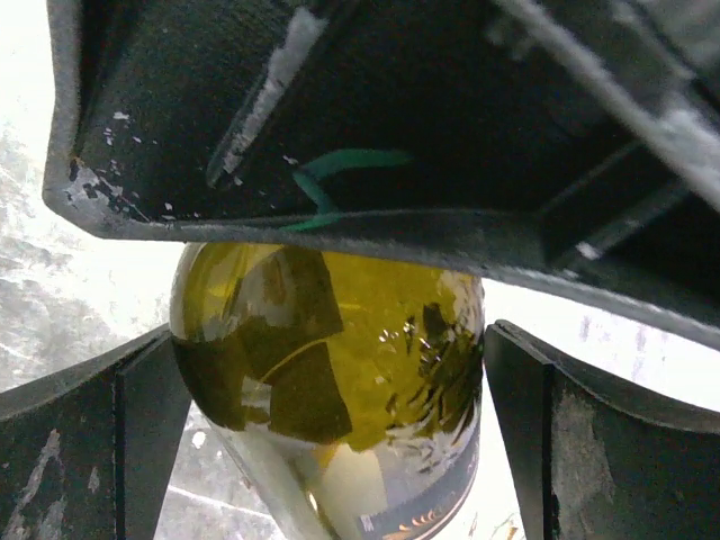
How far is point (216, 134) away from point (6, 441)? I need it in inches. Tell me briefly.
roughly 2.1 inches
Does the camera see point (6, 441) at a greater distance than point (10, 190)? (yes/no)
no
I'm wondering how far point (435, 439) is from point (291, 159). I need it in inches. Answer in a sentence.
It's about 2.9 inches.
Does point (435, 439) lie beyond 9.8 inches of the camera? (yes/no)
no
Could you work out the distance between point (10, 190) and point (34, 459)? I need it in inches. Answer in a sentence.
My estimate is 6.0 inches.
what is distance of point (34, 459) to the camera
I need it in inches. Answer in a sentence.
I'd estimate 3.0 inches.
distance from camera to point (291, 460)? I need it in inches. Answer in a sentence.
I'd estimate 4.1 inches.
